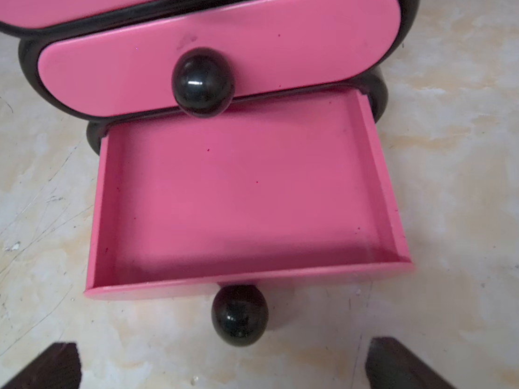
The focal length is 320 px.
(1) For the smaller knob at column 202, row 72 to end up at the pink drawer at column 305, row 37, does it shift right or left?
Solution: right
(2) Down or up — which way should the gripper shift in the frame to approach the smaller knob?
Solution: up
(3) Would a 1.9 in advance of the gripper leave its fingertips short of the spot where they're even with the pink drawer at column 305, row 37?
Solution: Yes.
